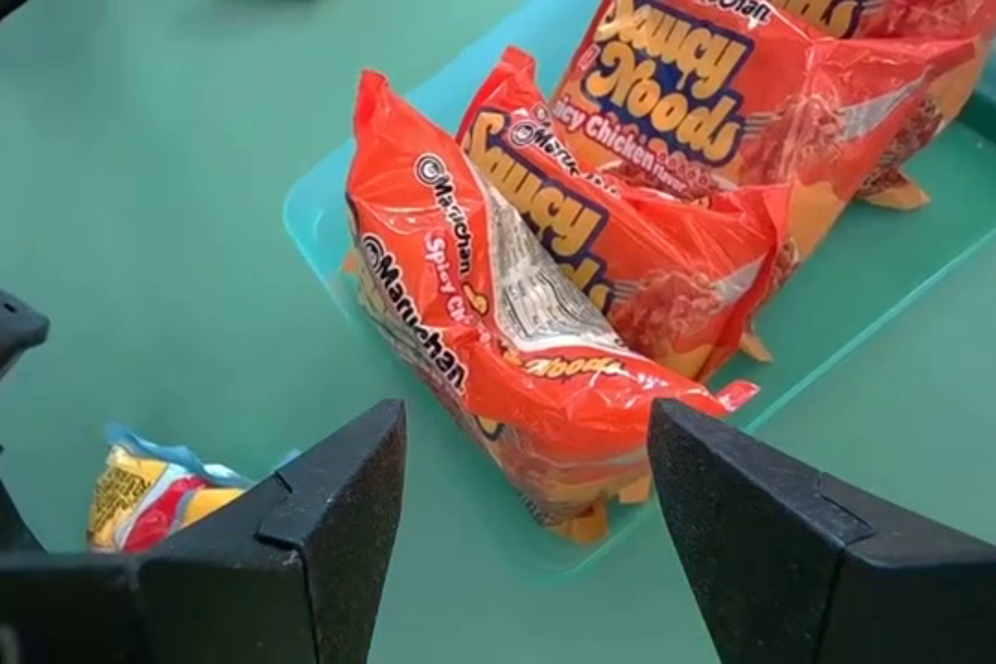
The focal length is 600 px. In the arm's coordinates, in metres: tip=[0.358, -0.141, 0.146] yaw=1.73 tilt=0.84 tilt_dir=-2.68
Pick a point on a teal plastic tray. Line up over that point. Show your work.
Teal plastic tray: at (314, 211)
Going straight down, the gripper lands at: (625, 526)
Error right in the picture ~ -0.107 m
Error up in the picture ~ 0.120 m
Picture right, in the arm's axes = (cos(yaw), sin(yaw)) = (cos(1.73), sin(1.73)) = (-0.159, 0.987)
Picture up, in the arm's axes = (-sin(yaw), cos(yaw)) = (-0.987, -0.159)
Move = error right * picture right + error up * picture up = -0.107 * (-0.159, 0.987) + 0.120 * (-0.987, -0.159) = (-0.101, -0.125) m
New position = tip + move = (0.358, -0.141) + (-0.101, -0.125) = (0.257, -0.266) m
Distance to move = sqrt((-0.101)**2 + (-0.125)**2) = 0.161 m
Lined up before moving (within 0.02 m)? 0.161 >= 0.02, so no
